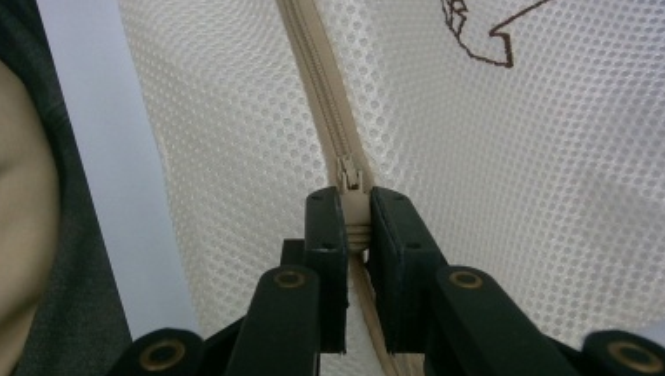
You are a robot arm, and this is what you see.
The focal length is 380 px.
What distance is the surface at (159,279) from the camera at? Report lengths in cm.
15.0 cm
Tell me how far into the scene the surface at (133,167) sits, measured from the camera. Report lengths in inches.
6.4 in
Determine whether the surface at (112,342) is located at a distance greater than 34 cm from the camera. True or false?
False
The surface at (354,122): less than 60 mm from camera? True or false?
False
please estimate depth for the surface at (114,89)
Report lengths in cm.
17.1 cm
